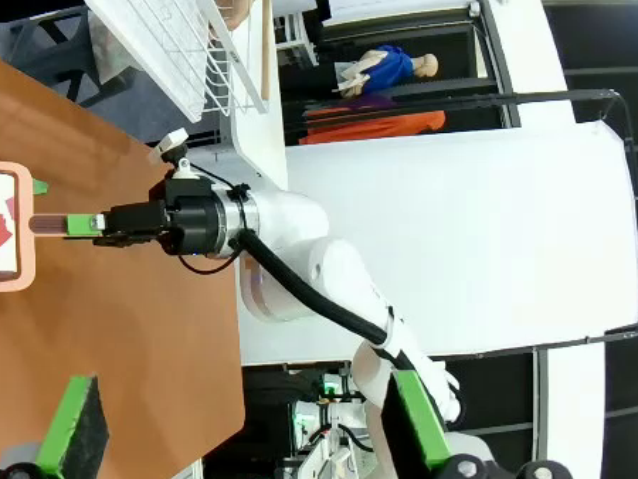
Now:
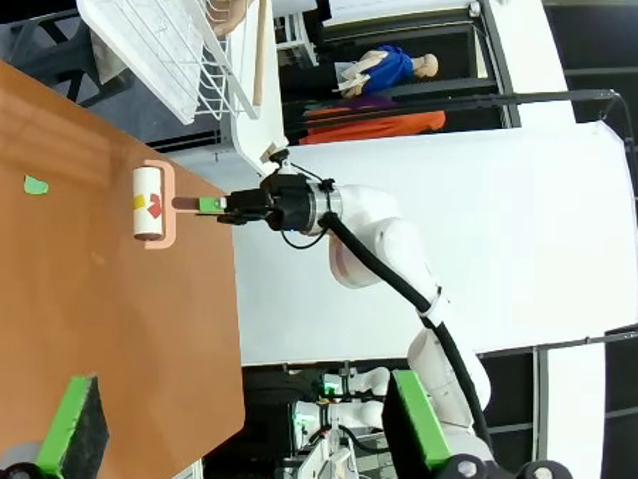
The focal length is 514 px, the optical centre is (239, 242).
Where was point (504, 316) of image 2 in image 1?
[503, 316]
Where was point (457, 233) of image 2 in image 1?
[456, 233]
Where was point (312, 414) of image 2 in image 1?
[312, 414]
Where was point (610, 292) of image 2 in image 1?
[609, 292]
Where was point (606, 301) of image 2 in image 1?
[604, 300]
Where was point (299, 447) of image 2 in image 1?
[299, 446]
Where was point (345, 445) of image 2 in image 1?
[345, 445]
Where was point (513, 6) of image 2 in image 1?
[513, 6]
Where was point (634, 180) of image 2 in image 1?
[634, 180]
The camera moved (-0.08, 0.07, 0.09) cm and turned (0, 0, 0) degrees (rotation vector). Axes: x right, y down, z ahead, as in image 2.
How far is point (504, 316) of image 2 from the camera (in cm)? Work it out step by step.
Match in image 1: (503, 316)
Lens distortion: too large to triangulate
Depth ≈ 146.1 cm
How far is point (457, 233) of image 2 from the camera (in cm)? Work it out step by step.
Match in image 1: (456, 233)
Lens distortion: too large to triangulate
Depth ≈ 151.4 cm
